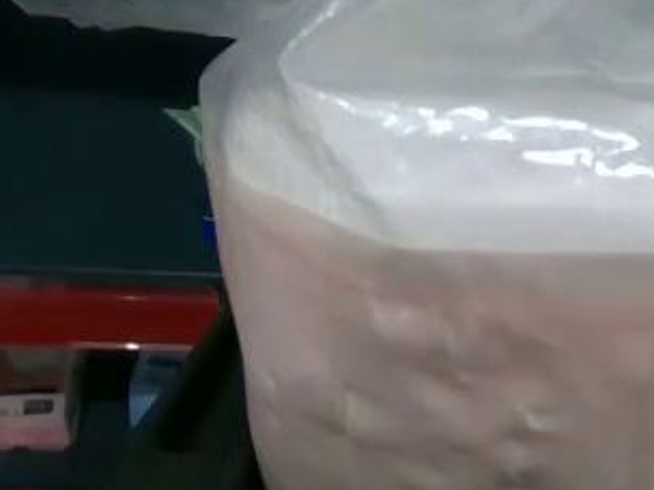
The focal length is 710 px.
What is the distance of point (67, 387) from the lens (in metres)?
0.784

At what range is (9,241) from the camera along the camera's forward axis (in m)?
0.413

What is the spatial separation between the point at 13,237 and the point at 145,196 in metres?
0.069

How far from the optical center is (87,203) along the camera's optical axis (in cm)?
42.7

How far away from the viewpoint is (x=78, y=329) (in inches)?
15.85

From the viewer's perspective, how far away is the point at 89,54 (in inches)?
19.09

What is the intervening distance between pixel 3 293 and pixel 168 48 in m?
0.188

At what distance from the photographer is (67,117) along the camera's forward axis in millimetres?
462

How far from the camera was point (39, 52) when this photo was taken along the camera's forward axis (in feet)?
1.596

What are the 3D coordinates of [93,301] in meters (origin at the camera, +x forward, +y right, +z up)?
(0.395, -0.118, -0.030)

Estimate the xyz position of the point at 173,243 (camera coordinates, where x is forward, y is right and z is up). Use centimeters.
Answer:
(41.0, -8.2, 0.0)

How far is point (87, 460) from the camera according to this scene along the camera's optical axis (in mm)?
766

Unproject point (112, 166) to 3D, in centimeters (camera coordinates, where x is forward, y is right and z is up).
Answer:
(44.1, -12.1, 4.5)

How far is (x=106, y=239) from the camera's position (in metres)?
0.412
